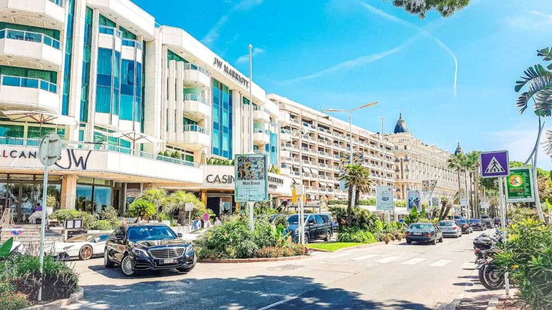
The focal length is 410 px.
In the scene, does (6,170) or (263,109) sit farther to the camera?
(263,109)

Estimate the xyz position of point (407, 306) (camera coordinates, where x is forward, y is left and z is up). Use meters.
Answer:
(8.34, -2.65, -3.07)

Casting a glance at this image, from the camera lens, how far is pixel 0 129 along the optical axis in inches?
1171

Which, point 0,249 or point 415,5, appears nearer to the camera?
point 0,249

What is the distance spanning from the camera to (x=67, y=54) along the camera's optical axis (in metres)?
31.1

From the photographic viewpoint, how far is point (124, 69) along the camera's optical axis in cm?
3525

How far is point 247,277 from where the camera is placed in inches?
465

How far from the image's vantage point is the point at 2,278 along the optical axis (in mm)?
7512

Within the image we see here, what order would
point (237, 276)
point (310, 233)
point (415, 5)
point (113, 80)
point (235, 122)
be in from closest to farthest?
1. point (415, 5)
2. point (237, 276)
3. point (310, 233)
4. point (113, 80)
5. point (235, 122)

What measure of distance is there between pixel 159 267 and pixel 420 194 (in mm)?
44387

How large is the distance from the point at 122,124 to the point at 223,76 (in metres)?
15.2

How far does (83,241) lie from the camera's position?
60.2ft

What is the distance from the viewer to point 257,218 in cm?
2212

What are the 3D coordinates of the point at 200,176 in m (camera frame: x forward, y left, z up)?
(38.75, 7.06, -2.05)

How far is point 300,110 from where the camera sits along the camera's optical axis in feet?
247

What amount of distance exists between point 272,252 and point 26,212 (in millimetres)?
21346

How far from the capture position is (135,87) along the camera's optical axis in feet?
119

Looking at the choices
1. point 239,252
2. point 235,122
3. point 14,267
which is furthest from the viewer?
point 235,122

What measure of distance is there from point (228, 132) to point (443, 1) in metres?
41.2

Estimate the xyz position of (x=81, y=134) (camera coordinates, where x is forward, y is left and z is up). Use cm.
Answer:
(3180, 1498, 160)

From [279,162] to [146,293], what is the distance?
177ft

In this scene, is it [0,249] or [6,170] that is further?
[6,170]

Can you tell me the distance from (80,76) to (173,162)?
9.83m
